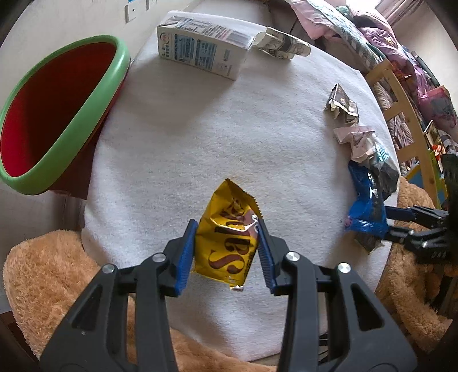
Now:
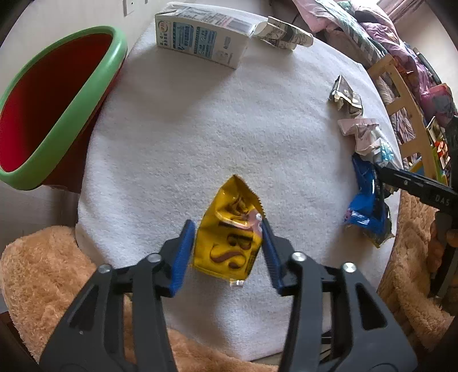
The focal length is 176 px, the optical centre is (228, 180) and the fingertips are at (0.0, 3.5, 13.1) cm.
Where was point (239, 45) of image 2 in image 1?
[238, 57]
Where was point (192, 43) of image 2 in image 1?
[193, 55]
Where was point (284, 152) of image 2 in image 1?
[281, 161]
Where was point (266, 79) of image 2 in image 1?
[264, 90]
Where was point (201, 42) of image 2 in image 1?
[202, 54]
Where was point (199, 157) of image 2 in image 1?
[200, 167]
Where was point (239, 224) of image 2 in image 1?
[235, 229]
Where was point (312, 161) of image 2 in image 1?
[308, 170]
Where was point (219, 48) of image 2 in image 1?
[219, 61]
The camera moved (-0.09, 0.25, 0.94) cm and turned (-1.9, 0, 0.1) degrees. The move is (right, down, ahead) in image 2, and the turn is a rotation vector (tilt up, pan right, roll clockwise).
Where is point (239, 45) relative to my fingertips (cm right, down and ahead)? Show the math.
Same point in image 1: (238, 57)
Lens distortion: too large to triangulate
Depth by eye ≈ 14.1 cm
Right of the camera ≈ 1.1 cm
Down from the camera ≈ -13.9 cm
From the fingertips = (right, down, depth) - fingertips = (1.1, -13.9, 14.1) - (0.0, 3.5, 13.1) = (1.1, -17.4, 1.0) cm
Between the fingers? no
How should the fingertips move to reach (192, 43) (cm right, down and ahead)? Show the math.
Same point in image 1: (193, 55)
Lens distortion: too large to triangulate
Depth by eye ≈ 15.2 cm
Right of the camera ≈ -4.1 cm
Down from the camera ≈ -15.5 cm
From the fingertips = (right, down, depth) - fingertips = (-4.1, -15.5, 15.2) - (0.0, 3.5, 13.1) = (-4.1, -19.0, 2.1) cm
Between the fingers? no
